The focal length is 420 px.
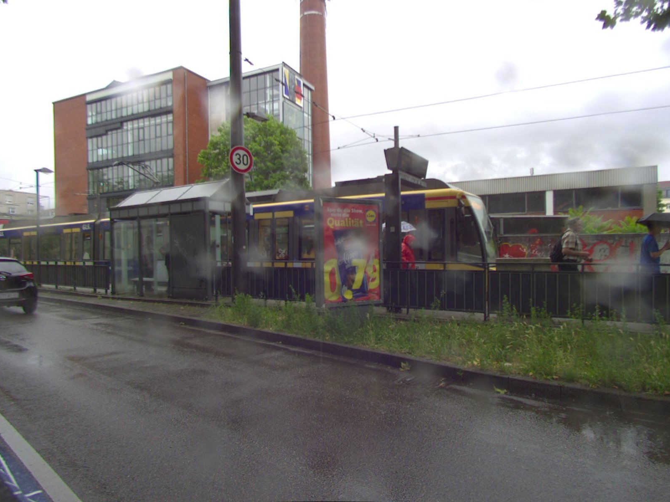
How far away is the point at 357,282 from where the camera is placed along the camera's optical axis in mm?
7458

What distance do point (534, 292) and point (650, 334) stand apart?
5.14 feet

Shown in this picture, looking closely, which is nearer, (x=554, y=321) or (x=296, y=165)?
(x=554, y=321)

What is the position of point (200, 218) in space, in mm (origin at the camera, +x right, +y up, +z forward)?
(-3379, 796, 10435)

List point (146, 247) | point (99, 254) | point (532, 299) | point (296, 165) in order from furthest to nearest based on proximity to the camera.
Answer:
point (296, 165) → point (99, 254) → point (146, 247) → point (532, 299)

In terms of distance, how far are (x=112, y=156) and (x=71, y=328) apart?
38.9 m

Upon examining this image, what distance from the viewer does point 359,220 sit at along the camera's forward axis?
293 inches

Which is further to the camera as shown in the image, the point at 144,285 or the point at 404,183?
the point at 144,285

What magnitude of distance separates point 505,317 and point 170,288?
8.52m

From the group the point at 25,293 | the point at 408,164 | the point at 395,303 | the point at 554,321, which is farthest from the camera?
the point at 25,293

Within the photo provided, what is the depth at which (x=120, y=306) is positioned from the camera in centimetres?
1116

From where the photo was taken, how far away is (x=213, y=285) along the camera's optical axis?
10.5 m

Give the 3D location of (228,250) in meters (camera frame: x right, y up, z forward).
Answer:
(-2.86, 0.02, 11.11)

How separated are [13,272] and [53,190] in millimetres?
43598

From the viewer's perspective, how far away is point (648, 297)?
6124mm

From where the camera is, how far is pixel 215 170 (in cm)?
3153

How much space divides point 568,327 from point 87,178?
4816 centimetres

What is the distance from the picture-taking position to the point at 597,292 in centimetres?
643

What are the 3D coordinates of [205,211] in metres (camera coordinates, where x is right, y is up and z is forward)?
(-3.25, 0.96, 10.46)

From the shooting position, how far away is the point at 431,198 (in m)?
10.3

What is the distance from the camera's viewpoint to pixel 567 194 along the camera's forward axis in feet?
68.8

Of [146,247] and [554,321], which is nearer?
[554,321]

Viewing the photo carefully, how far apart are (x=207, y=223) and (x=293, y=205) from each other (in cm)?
303
